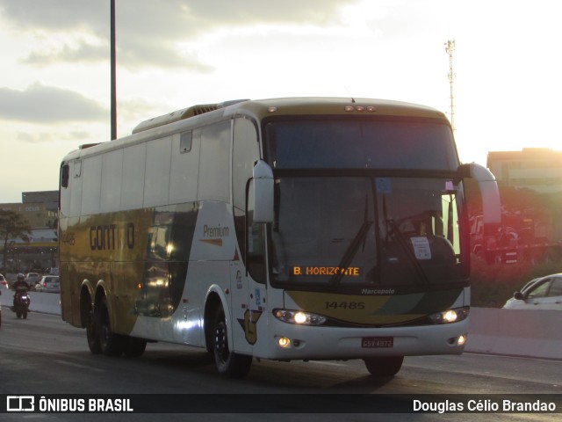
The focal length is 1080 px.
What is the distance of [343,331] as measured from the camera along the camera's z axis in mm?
12469

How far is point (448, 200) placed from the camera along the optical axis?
13.2 metres

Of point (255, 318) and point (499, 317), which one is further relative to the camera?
point (499, 317)

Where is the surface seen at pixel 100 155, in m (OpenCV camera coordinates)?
(-3.36, -1.04, 20.22)

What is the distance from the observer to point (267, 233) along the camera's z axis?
12.7 meters

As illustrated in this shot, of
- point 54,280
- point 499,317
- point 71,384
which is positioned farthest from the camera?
point 54,280

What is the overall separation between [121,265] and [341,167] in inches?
272

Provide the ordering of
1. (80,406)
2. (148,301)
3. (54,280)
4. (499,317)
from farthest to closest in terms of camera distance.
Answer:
1. (54,280)
2. (499,317)
3. (148,301)
4. (80,406)

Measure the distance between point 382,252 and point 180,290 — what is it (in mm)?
4295

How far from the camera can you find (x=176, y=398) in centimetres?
1212

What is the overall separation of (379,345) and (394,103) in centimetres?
317

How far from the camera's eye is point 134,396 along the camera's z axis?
1241cm

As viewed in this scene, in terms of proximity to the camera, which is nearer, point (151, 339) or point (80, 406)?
point (80, 406)

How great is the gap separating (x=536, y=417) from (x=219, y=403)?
3291mm

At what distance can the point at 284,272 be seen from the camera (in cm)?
1260

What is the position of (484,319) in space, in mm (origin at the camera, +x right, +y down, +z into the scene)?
(3921, 2092, 20922)

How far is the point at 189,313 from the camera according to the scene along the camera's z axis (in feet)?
51.2

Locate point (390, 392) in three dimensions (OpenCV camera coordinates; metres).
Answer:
(1.28, 2.12, 12.70)

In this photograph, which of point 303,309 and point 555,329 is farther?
point 555,329

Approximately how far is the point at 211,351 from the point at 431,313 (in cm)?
348

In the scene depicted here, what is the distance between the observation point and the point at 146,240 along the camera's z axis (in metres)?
17.4

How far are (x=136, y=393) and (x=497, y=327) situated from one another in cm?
972

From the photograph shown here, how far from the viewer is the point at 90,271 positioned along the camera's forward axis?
67.2 feet
